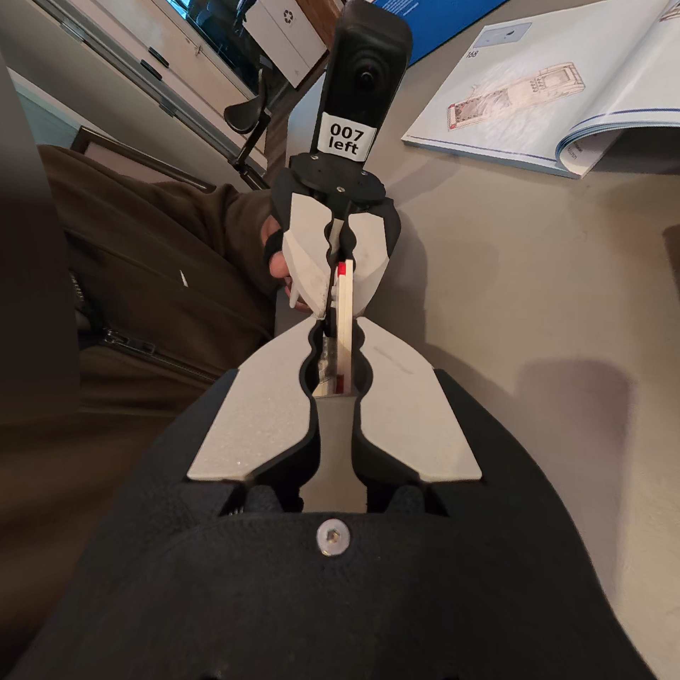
How far from the open instruction booklet @ 533,92 is pixel 98,5?
3560 mm

distance from camera to the grey table @ 533,294?
186 mm

Relative to pixel 547,445, how far back does the open instruction booklet @ 533,92 sit?
70 mm

Which has the larger depth value, pixel 98,5 or pixel 344,143?
pixel 98,5

